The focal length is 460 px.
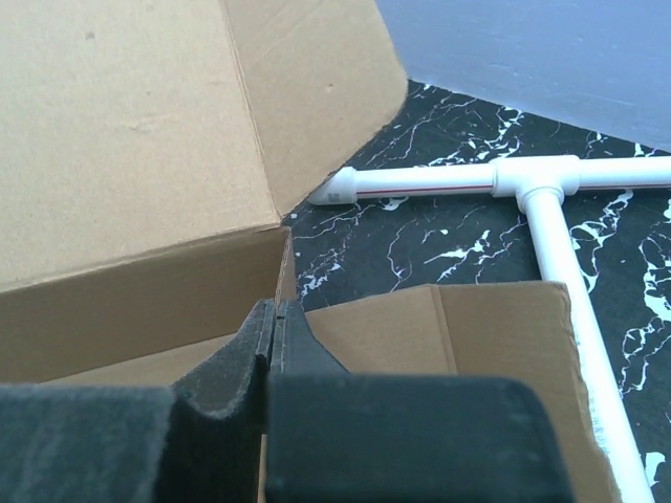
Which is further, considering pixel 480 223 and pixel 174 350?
pixel 480 223

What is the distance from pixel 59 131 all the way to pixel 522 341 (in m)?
0.191

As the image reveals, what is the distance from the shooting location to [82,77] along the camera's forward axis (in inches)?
6.56

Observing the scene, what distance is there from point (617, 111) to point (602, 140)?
2.8 centimetres

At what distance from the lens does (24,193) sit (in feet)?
0.501

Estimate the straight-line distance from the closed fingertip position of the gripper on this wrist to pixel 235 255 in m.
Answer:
0.029

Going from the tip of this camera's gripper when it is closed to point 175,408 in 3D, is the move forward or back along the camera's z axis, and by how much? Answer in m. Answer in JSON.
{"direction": "back", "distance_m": 0.113}

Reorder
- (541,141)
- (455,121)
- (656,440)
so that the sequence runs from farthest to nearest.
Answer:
1. (455,121)
2. (541,141)
3. (656,440)

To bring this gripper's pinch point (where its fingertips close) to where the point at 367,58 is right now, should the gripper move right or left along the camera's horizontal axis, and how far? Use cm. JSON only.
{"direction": "right", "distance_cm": 2.9}

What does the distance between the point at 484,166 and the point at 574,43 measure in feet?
0.493

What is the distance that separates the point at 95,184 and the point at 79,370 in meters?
0.085

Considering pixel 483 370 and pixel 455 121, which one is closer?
pixel 483 370

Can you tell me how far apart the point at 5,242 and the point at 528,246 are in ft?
1.153

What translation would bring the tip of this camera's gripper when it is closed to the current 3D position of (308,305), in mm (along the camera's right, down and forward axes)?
(-2, 24, 211)

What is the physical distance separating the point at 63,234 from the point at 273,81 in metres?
0.091

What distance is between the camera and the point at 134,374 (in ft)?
0.625

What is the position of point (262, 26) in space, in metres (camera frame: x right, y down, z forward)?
(-0.027, -0.082, 0.164)

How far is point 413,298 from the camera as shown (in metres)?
0.210

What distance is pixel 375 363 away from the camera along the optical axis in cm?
20.2

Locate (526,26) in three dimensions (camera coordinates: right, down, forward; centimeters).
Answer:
(18.3, -21.6, 45.0)

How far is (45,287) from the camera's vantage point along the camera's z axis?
15.0cm

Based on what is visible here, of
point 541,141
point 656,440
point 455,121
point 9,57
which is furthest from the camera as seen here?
point 455,121

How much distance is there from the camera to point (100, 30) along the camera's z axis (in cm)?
17.5

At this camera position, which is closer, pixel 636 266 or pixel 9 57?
pixel 9 57

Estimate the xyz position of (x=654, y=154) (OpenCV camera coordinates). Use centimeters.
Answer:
(28.8, -8.8, 43.3)

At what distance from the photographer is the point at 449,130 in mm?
490

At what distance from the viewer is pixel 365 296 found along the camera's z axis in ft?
1.180
